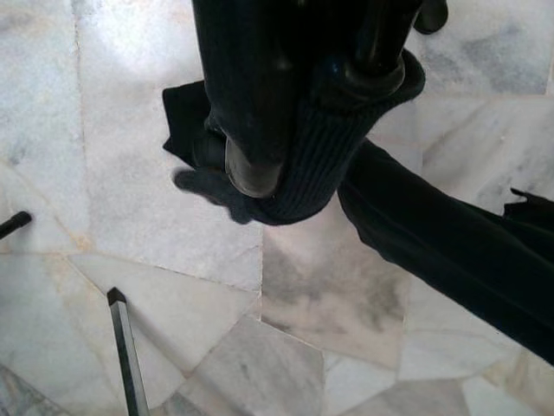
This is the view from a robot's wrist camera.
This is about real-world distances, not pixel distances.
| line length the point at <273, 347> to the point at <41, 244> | 48.7 centimeters |
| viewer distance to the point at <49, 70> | 57.9 centimeters |
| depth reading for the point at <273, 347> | 72.0 centimeters |
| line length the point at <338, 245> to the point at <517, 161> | 39.9 centimeters |
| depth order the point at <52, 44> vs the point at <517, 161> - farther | the point at <517, 161> |
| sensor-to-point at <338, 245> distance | 67.9 centimeters |
